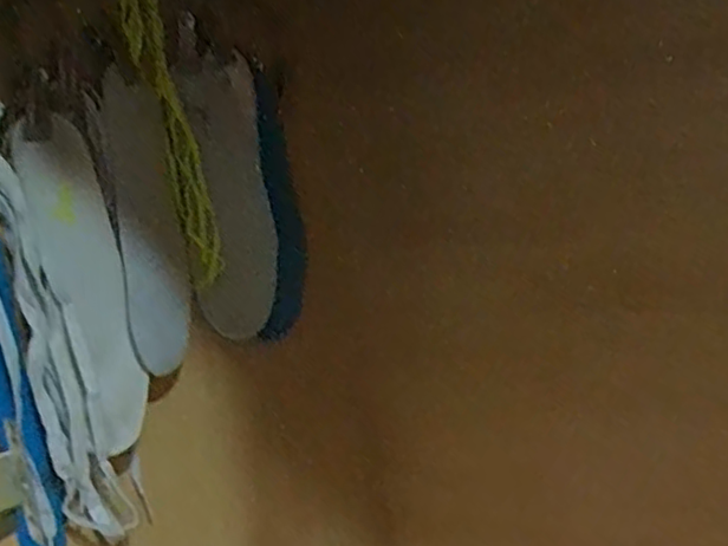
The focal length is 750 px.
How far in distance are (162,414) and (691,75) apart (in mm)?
609

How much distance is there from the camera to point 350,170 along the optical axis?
2.537 feet

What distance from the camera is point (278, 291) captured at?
73.1cm

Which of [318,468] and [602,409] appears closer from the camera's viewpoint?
[318,468]

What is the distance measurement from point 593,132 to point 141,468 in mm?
567

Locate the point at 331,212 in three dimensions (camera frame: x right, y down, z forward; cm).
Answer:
(-3.3, -6.3, 77.2)

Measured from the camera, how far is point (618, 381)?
88.1cm

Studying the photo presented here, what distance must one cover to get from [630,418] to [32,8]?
0.75 m

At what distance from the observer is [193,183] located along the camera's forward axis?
66.0 centimetres

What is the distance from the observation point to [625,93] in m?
0.79

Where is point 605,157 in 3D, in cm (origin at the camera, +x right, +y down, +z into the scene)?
(26.1, -12.4, 81.2)

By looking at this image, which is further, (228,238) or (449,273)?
(449,273)

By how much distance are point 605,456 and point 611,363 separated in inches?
4.58

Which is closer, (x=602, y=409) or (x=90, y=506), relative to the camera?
(x=90, y=506)

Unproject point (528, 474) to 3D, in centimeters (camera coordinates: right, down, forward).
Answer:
(20.0, 24.4, 91.0)

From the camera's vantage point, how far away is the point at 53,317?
0.54 meters

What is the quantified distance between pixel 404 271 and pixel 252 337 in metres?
0.19

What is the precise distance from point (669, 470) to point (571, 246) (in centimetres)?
29.1

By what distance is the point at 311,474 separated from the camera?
2.547 ft

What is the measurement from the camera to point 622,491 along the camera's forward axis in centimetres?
90.2

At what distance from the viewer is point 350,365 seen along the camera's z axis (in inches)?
31.82

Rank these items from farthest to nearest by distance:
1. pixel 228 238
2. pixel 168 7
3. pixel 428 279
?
pixel 428 279
pixel 228 238
pixel 168 7

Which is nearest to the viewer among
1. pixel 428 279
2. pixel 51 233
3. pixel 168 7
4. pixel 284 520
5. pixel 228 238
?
pixel 51 233
